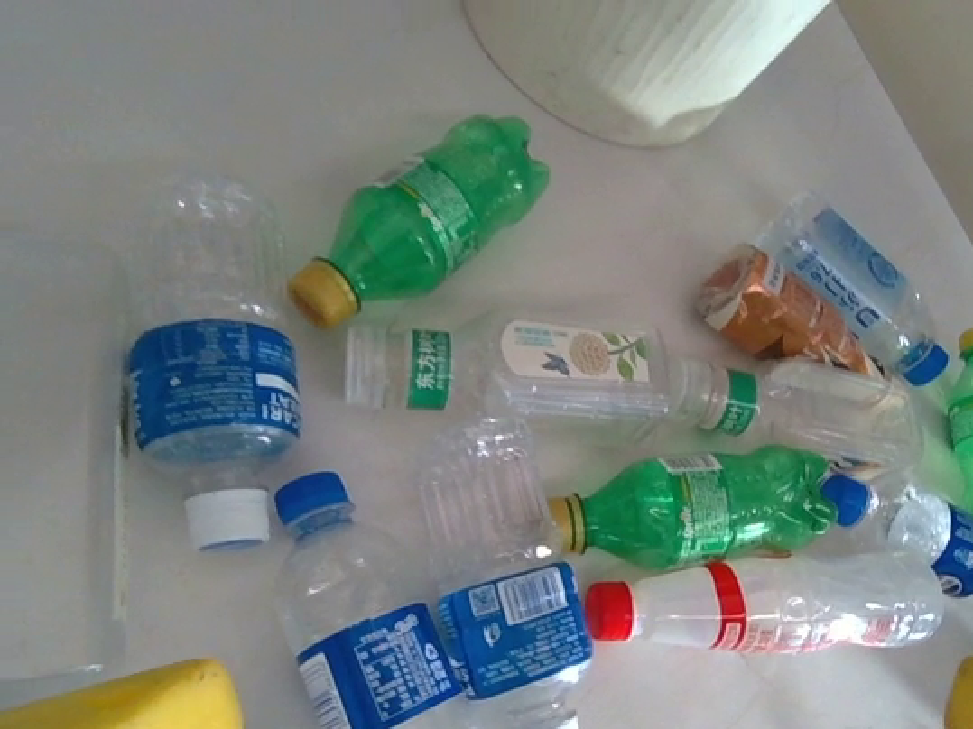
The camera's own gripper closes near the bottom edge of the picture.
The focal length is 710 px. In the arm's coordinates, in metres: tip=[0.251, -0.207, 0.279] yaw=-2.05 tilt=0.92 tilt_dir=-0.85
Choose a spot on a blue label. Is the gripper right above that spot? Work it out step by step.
Blue label: pixel (515, 630)
Going straight down, the gripper lands at: (355, 713)
Gap right in the image ≈ 0.060 m
Gap up in the image ≈ 0.034 m
Image right, in the arm's axes = (cos(yaw), sin(yaw)) = (cos(-2.05), sin(-2.05)) = (-0.461, -0.887)
Image up, in the arm's axes = (-sin(yaw), cos(yaw)) = (0.887, -0.461)
Move = gap right * image right + gap up * image up = 0.060 * (-0.461, -0.887) + 0.034 * (0.887, -0.461) = (0.002, -0.069) m
New position = tip + move = (0.251, -0.207) + (0.002, -0.069) = (0.253, -0.276) m
Distance to move = sqrt(0.002^2 + (-0.069)^2) = 0.069 m
Lined up (within 0.02 m)? 0.069 >= 0.02, so no
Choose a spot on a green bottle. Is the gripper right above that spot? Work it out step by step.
Green bottle: pixel (410, 226)
Going straight down, the gripper lands at: (355, 713)
Gap right in the image ≈ 0.000 m
Gap up in the image ≈ 0.221 m
Image right, in the arm's axes = (cos(yaw), sin(yaw)) = (cos(-2.05), sin(-2.05)) = (-0.461, -0.887)
Image up, in the arm's axes = (-sin(yaw), cos(yaw)) = (0.887, -0.461)
Move = gap right * image right + gap up * image up = 0.000 * (-0.461, -0.887) + 0.221 * (0.887, -0.461) = (0.196, -0.102) m
New position = tip + move = (0.251, -0.207) + (0.196, -0.102) = (0.447, -0.309) m
Distance to move = sqrt(0.196^2 + (-0.102)^2) = 0.221 m
Lined up (within 0.02 m)? 0.221 >= 0.02, so no
